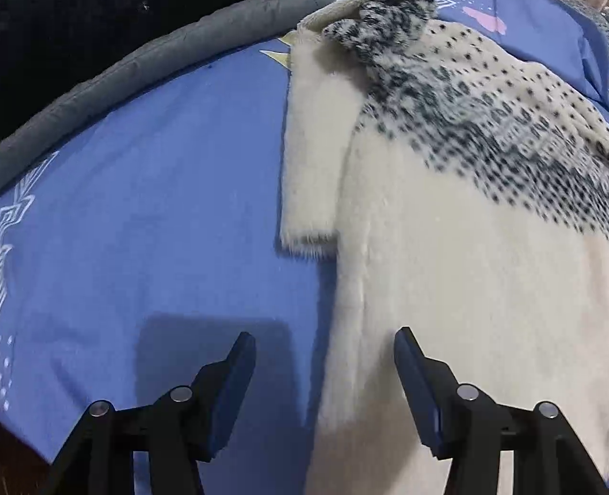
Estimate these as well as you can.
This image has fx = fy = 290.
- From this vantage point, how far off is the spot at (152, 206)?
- Around 7.4 in
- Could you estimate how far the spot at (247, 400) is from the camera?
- Around 5.5 in
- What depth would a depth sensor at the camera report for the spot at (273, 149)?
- Around 8.1 in
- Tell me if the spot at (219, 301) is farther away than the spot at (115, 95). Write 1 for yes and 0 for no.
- 0
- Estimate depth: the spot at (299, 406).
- Around 5.5 in
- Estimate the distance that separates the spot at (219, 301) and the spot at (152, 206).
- Around 3.4 in
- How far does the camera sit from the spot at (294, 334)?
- Around 6.1 in
